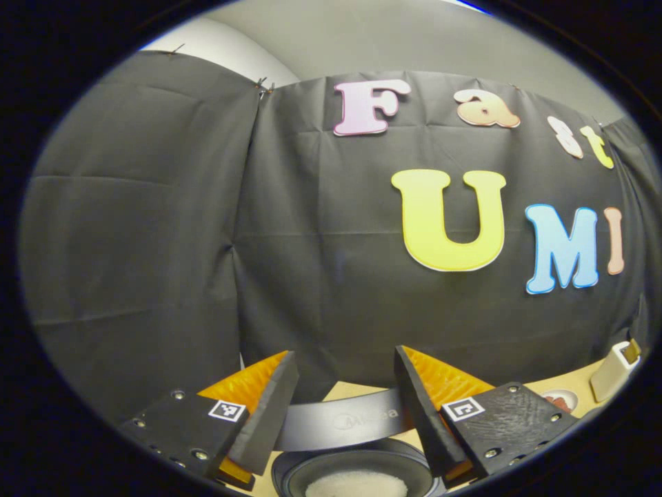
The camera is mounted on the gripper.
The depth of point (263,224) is 28.4 inches.
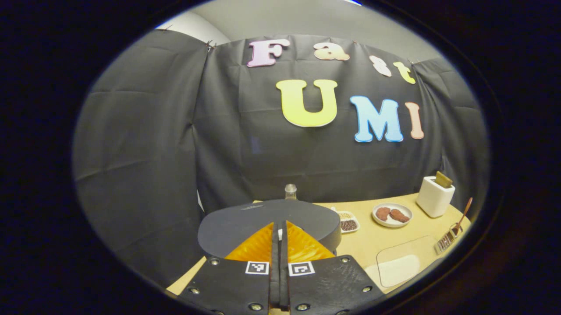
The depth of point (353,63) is 26.0 inches.
